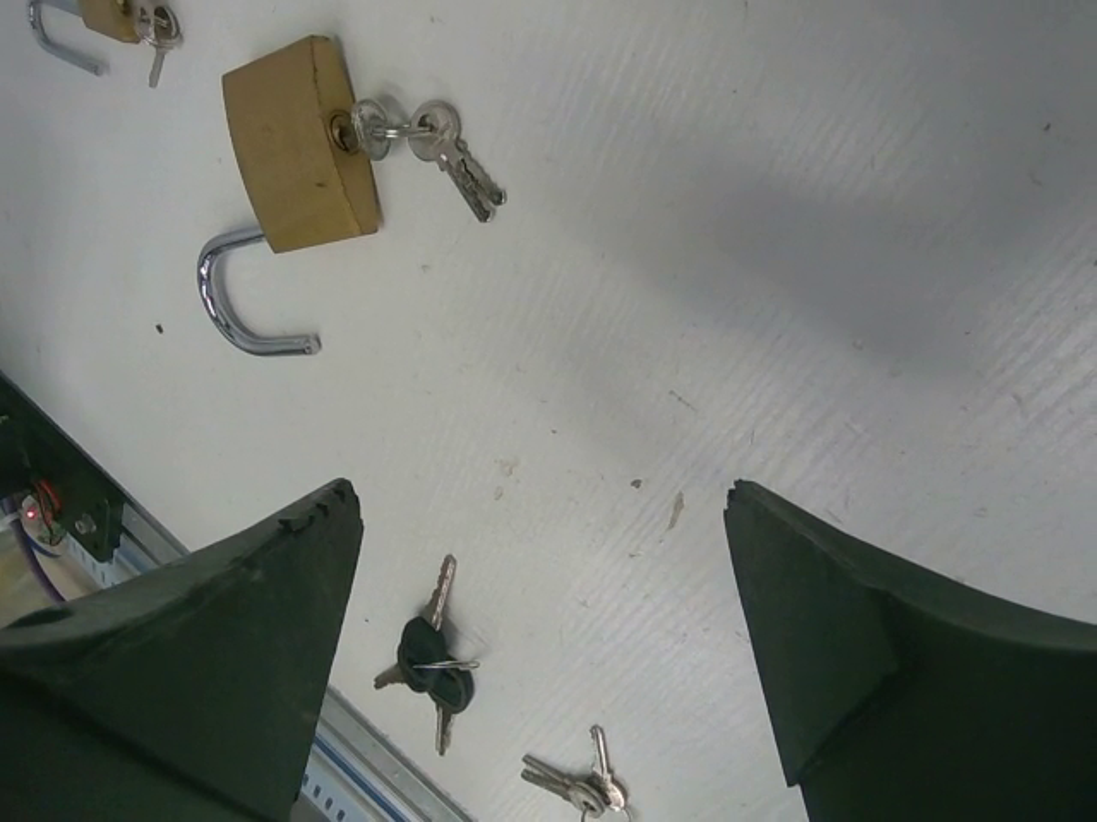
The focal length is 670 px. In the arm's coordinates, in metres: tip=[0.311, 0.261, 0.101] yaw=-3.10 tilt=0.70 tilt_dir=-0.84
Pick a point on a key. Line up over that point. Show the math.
Key: pixel (439, 146)
Where the gripper would land: (666, 392)
Error right in the picture ≈ -0.082 m
Error up in the picture ≈ 0.075 m
Picture right, in the arm's axes = (cos(yaw), sin(yaw)) = (cos(-3.10), sin(-3.10)) = (-0.999, -0.042)
Picture up, in the arm's axes = (-sin(yaw), cos(yaw)) = (0.042, -0.999)
Move = error right · picture right + error up · picture up = -0.082 · (-0.999, -0.042) + 0.075 · (0.042, -0.999) = (0.085, -0.071) m
New position = tip + move = (0.311, 0.261) + (0.085, -0.071) = (0.396, 0.190) m
Distance to move = √(0.085² + (-0.071)²) = 0.111 m
Lined up to begin with (within 0.02 m)? 0.111 ≥ 0.02, so no
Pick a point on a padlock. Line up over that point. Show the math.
Padlock: pixel (311, 187)
Where the gripper would land: (666, 392)
Error right in the picture ≈ -0.131 m
Error up in the picture ≈ 0.062 m
Picture right, in the arm's axes = (cos(yaw), sin(yaw)) = (cos(-3.10), sin(-3.10)) = (-0.999, -0.042)
Picture up, in the arm's axes = (-sin(yaw), cos(yaw)) = (0.042, -0.999)
Move = error right · picture right + error up · picture up = -0.131 · (-0.999, -0.042) + 0.062 · (0.042, -0.999) = (0.133, -0.056) m
New position = tip + move = (0.311, 0.261) + (0.133, -0.056) = (0.444, 0.205) m
Distance to move = √(0.133² + (-0.056)²) = 0.144 m
Lined up to begin with (within 0.02 m)? 0.144 ≥ 0.02, so no
